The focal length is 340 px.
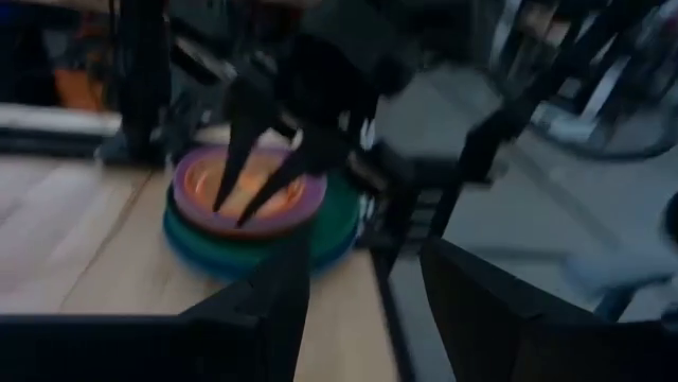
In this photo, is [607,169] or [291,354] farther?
[607,169]

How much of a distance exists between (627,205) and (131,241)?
320.0 centimetres

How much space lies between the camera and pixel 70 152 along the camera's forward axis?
56.7 centimetres

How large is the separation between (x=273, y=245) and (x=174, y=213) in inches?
4.93

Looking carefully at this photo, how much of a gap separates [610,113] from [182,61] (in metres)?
4.503

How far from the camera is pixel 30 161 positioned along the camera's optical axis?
1.796 feet

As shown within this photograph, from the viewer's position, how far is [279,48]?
222mm

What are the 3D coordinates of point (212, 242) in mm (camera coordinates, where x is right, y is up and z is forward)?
(-146, -54, 388)

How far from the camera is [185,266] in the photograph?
1.346 feet

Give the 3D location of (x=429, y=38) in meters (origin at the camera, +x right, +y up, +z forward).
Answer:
(0.058, 0.102, 0.223)

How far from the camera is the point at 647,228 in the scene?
2.301m

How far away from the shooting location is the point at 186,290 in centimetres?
38.3

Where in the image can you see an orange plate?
(249, 191)

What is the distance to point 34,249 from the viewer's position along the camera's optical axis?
40.2cm

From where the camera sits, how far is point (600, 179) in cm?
285.4

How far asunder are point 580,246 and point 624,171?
1618mm

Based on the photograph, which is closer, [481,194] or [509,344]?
[509,344]
